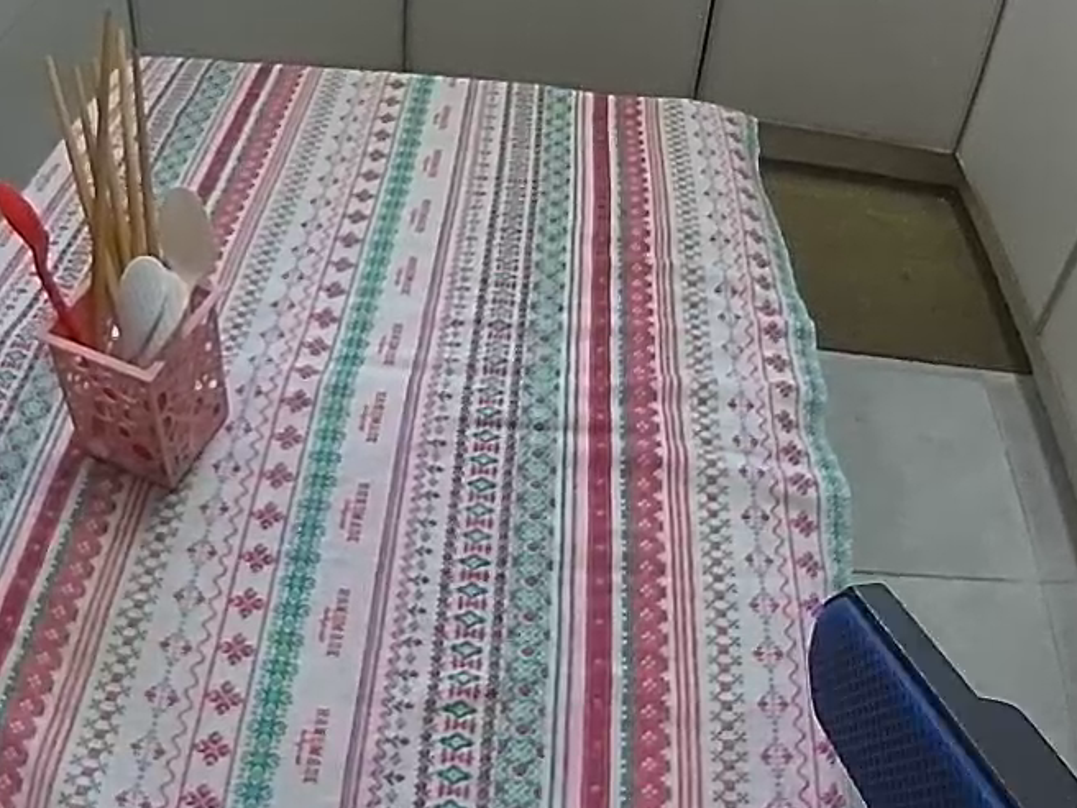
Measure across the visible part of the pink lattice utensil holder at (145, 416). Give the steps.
Real span ≈ 9.3 cm
Edge pixels: (72, 420), (224, 375)
Span in the image = √((224 − 72)² + (420 − 375)²) = 159 px
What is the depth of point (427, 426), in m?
0.616
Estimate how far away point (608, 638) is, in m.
0.506
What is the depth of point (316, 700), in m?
0.480
